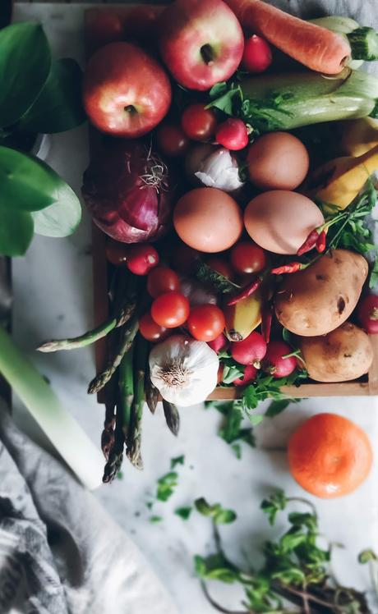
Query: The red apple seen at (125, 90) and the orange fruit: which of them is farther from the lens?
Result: orange fruit
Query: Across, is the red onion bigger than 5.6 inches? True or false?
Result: false
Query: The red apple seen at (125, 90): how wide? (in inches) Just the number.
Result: 2.7
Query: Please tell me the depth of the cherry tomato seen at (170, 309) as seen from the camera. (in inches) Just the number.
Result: 26.5
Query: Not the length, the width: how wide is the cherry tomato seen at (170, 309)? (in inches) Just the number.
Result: 1.1
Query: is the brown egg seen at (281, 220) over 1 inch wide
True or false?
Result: true
